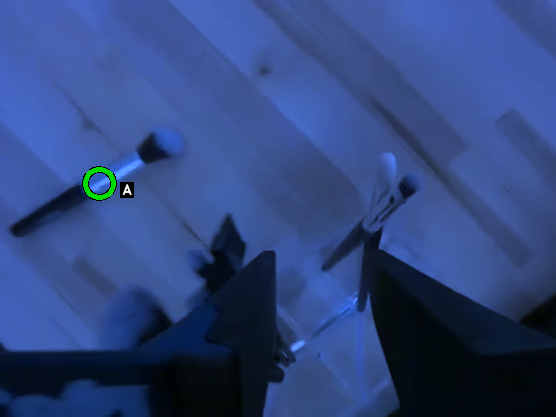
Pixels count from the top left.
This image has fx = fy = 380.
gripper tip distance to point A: 0.186 m.
